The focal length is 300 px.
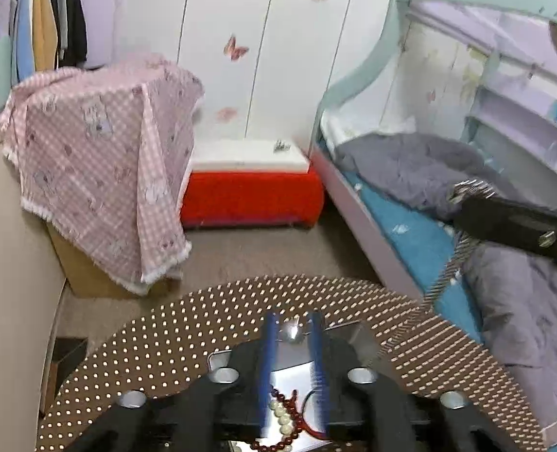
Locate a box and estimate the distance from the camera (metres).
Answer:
[106,158], 0.736 metres

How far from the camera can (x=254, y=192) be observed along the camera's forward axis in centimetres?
138.3

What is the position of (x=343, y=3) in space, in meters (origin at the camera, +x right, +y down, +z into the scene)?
(0.313, -1.143, 1.197)

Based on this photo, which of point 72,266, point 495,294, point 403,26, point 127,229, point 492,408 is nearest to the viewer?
point 492,408

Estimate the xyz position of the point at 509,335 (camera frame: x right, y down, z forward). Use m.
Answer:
(0.563, 0.260, 0.536)

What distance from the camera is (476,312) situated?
713mm

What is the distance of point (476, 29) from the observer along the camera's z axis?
1284mm

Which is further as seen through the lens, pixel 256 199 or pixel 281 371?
pixel 256 199

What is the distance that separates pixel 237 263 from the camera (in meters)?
1.360

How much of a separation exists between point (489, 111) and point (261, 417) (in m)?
2.242

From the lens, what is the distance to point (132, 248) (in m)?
0.896

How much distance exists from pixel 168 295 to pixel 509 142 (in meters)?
2.114

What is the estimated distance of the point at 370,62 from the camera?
141.0cm

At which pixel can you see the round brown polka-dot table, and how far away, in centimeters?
(174, 347), 27.3 centimeters

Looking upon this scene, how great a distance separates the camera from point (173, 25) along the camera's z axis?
3.656ft

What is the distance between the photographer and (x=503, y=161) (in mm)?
1535

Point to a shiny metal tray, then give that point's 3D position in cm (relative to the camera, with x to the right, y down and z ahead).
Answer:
[286, 371], at (0.7, 14.1, 26.7)

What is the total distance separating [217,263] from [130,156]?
0.704 metres

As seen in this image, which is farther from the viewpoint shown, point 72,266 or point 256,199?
point 256,199

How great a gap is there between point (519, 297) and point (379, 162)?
0.850 meters

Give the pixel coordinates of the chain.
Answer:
(446,274)
